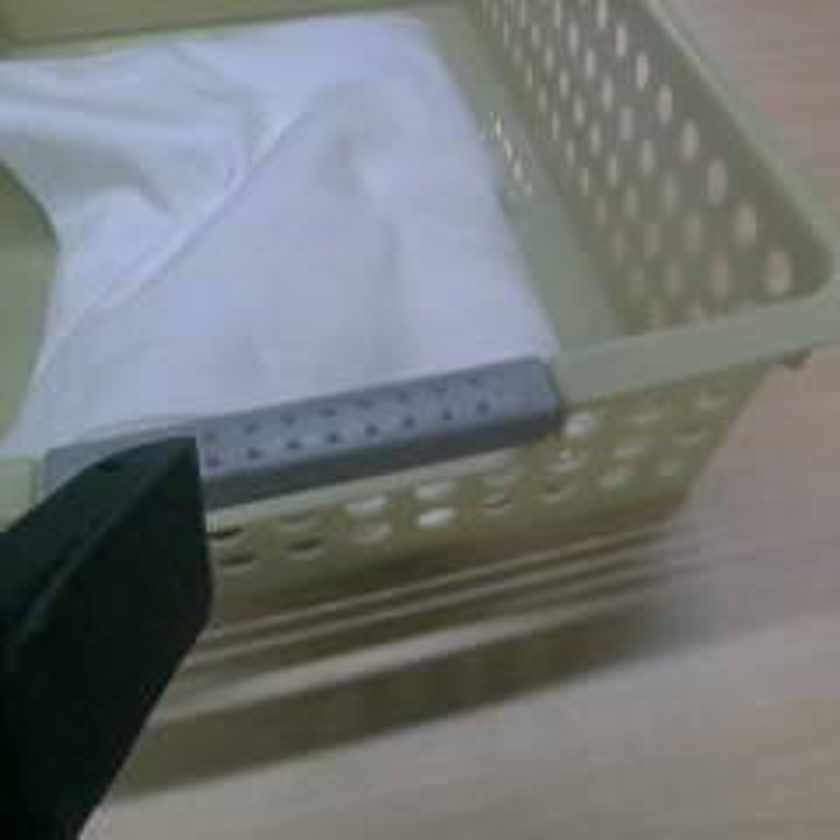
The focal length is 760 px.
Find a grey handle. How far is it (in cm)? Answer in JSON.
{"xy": [386, 425], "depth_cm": 11.7}
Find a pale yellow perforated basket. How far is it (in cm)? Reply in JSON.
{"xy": [698, 358], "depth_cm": 12.7}
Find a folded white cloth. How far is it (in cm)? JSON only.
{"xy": [281, 246], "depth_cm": 19.3}
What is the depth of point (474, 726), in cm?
17.4
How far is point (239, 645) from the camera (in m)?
0.182
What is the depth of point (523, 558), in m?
0.197
